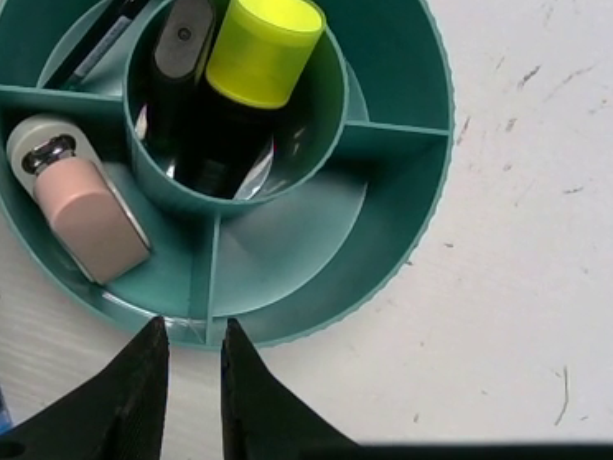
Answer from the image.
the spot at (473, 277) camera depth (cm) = 32.1
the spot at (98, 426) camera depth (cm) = 8.2
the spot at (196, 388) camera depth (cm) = 28.4
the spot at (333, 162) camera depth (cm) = 27.4
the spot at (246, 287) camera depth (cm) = 26.9
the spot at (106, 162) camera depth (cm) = 25.5
